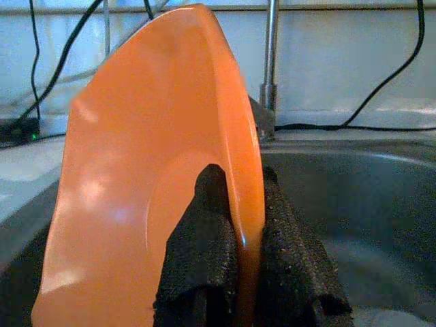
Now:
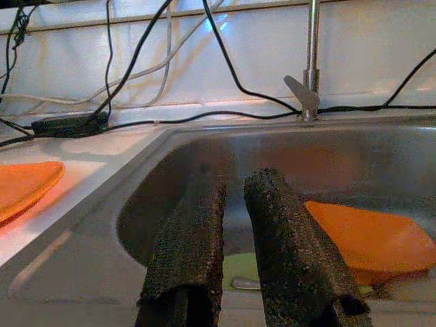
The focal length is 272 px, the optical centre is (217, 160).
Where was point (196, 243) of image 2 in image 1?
on the gripper
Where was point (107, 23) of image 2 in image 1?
[31, 14]
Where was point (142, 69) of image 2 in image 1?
[78, 71]
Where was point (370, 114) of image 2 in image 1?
[329, 135]
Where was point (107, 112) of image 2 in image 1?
[36, 118]
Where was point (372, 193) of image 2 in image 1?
[327, 220]
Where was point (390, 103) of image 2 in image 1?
[349, 124]
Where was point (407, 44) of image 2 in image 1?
[370, 62]
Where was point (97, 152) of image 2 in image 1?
[8, 175]
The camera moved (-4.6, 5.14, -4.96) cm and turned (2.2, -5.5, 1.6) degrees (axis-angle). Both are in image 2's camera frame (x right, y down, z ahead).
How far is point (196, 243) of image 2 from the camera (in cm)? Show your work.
Match in image 1: it moves with the camera, so can't triangulate
Estimated depth ≈ 6.2 cm
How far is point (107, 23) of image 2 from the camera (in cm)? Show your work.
Match in image 1: (31, 14)
Lens distortion: small
Corrected for the turn = (31, 14) rotated by (-2.2, 5.5, -1.6) degrees = (67, 40)
Parallax in x = 67 - 107 = -40 px
Pixels from centre = 67 - 217 = -150 px
Depth = (focal length * move right - pixels from centre * move ahead) / parallax = (272 * (-4.6) - (-150) * (-4.96)) / (-40) = (-1251.2 - 744) / (-40) = -1995.2 / (-40) = 49.9 cm
